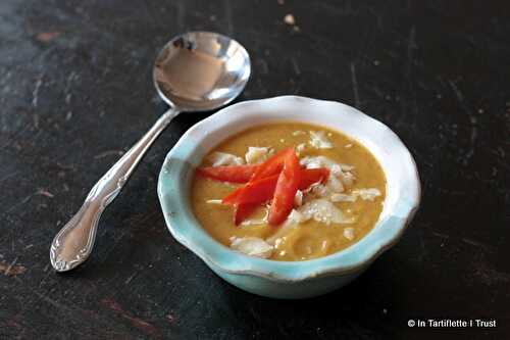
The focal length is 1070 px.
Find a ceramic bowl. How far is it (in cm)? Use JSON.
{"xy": [289, 270], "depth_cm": 45.5}
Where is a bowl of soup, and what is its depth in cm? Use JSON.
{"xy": [289, 194], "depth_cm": 48.6}
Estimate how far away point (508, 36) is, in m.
0.649
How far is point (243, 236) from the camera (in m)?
0.479
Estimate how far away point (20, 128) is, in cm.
58.6
